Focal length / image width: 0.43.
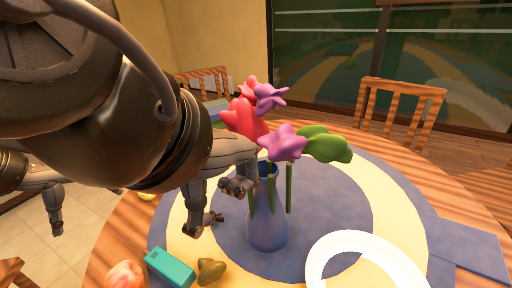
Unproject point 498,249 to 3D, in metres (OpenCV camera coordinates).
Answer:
(0.664, 0.289, 0.620)

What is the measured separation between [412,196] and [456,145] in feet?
6.756

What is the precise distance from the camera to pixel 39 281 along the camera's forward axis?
54.50 inches

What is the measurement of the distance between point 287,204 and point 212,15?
130.51 inches

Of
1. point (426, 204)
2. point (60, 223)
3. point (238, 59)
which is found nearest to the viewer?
point (60, 223)

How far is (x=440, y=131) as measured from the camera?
246.9cm

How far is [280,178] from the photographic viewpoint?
908 millimetres

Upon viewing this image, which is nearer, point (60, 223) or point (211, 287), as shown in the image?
point (60, 223)

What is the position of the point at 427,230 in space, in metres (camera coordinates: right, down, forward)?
(0.516, 0.260, 0.681)

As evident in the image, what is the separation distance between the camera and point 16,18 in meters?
0.049

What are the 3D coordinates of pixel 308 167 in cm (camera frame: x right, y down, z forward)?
(22.1, 9.9, 95.2)

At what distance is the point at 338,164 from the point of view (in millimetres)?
960

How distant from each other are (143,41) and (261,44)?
1.847m

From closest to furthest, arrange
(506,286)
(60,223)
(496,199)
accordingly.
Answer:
(60,223), (506,286), (496,199)

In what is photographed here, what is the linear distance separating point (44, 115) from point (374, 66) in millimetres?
2922

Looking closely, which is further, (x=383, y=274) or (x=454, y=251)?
(x=454, y=251)

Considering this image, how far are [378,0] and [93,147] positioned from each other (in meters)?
2.791

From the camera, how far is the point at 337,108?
9.608ft

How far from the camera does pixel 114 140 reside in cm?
8.3

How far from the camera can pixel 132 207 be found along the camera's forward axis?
853 mm

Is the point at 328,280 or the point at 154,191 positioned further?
the point at 328,280

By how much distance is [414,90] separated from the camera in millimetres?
1332

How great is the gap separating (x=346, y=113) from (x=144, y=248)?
277.3 cm
